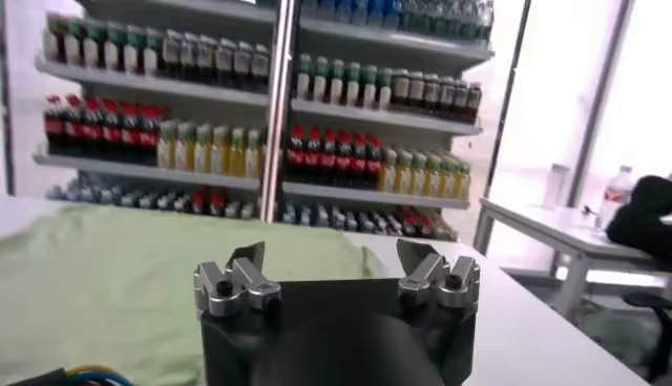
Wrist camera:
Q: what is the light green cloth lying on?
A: a white table
Q: Estimate the distance between the camera and the spot at pixel (603, 158). In m, please.
A: 2.23 m
Q: The spot at pixel (151, 312) or the shirt located at (116, 273), farther from camera?
A: the shirt located at (116, 273)
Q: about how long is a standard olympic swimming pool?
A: an olympic swimming pool is 50 meters long.
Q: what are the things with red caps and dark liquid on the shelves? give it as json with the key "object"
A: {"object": "bottles"}
Q: What's the camera depth reading for the spot at pixel (64, 119)? In m, please.
A: 1.36 m
Q: The spot at pixel (139, 195) — depth? In m, please.
A: 1.53 m
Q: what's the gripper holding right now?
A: nothing, it's empty
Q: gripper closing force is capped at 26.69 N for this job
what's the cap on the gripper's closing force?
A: 26.69 N
